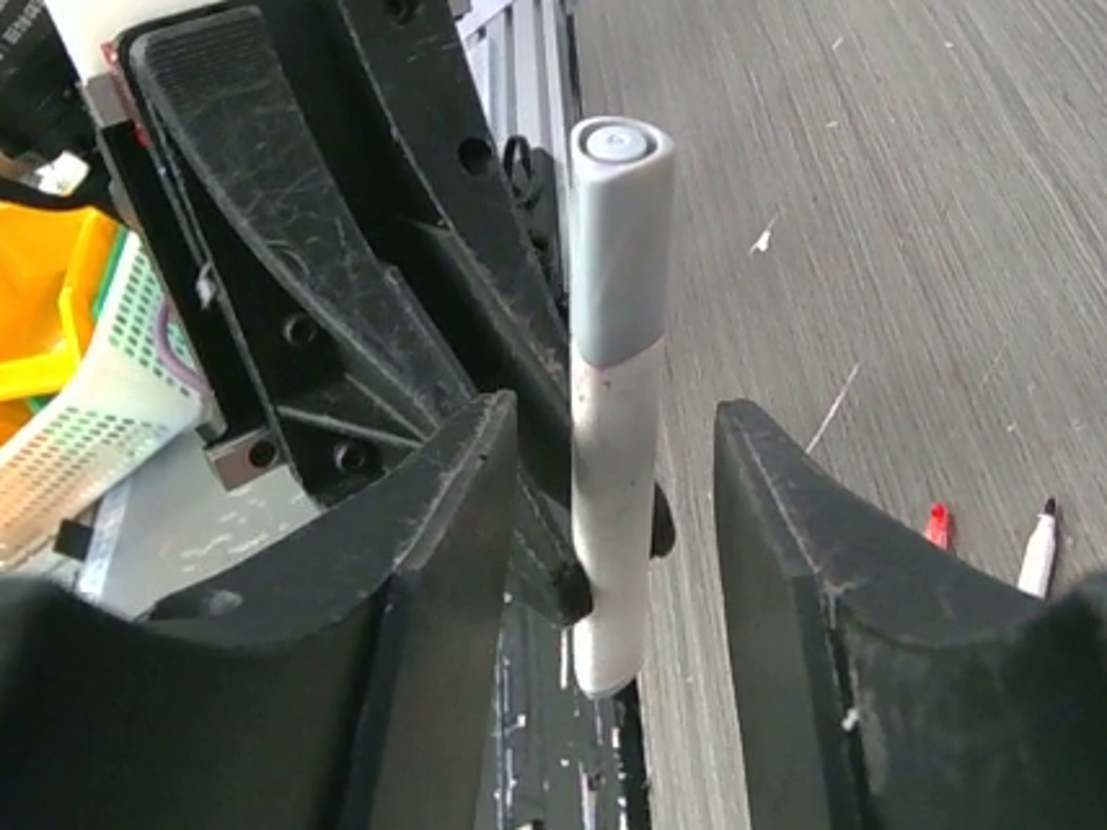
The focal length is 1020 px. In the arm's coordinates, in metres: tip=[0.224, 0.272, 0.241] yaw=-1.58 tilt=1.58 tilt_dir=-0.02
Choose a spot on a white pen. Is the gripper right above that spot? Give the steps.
White pen: pixel (1041, 552)
Where the gripper would land: (612, 415)
Error right in the picture ~ 0.007 m
Error up in the picture ~ 0.066 m, after correcting for the viewing angle (in raw pixels, the point is below the landing spot)
Picture right, in the arm's axes = (cos(yaw), sin(yaw)) = (cos(-1.58), sin(-1.58)) = (-0.009, -1.000)
Picture up, in the arm's axes = (-sin(yaw), cos(yaw)) = (1.000, -0.009)
Move = error right * picture right + error up * picture up = 0.007 * (-0.009, -1.000) + 0.066 * (1.000, -0.009) = (0.066, -0.008) m
New position = tip + move = (0.224, 0.272) + (0.066, -0.008) = (0.290, 0.264) m
Length of the move = sqrt(0.066**2 + (-0.008)**2) = 0.066 m
Lined up (within 0.02 m)? 0.066 >= 0.02, so no
